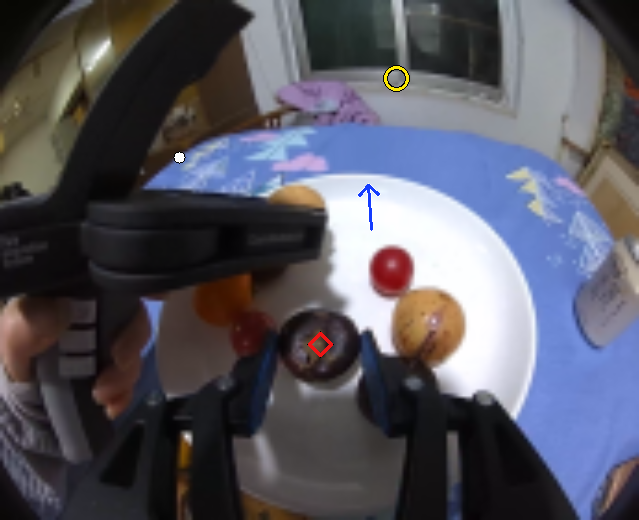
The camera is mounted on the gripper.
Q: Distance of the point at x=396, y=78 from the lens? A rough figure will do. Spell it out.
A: ninety-two centimetres
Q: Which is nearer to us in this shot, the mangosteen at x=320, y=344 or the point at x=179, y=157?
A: the mangosteen at x=320, y=344
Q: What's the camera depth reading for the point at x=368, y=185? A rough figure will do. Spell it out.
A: twenty-two centimetres
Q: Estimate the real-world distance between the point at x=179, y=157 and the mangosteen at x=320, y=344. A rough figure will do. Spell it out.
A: fifty-nine centimetres
